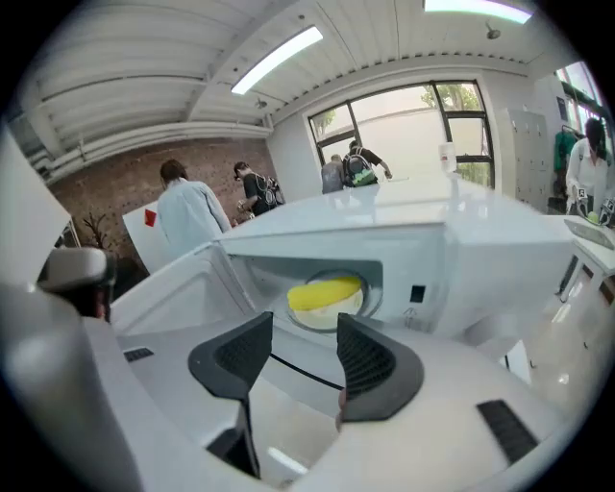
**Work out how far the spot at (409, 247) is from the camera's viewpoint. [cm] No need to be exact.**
Somewhere near 10 cm.

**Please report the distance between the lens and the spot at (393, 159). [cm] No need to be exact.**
Maybe 238 cm.

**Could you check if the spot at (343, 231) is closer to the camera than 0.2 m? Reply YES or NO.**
YES

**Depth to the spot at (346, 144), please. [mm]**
I'd say 2675 mm.

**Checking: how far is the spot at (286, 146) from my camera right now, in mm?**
Close to 2975 mm.

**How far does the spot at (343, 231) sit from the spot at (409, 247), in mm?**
It's about 54 mm.

